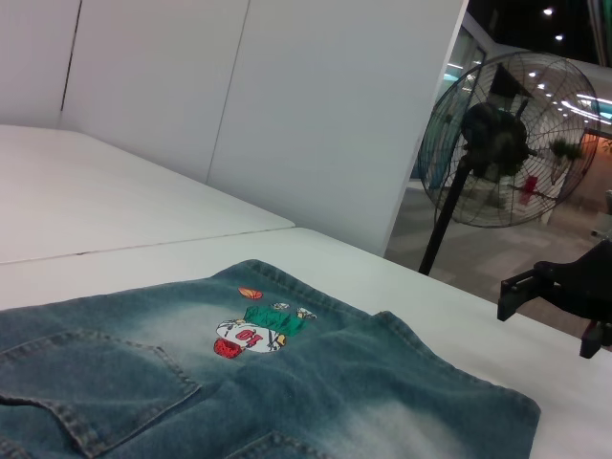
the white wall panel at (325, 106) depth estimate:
40.1 inches
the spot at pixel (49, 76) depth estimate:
47.6 inches
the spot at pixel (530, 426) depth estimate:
19.3 inches
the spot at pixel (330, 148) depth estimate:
40.2 inches
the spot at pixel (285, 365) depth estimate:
16.7 inches
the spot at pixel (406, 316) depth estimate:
27.4 inches
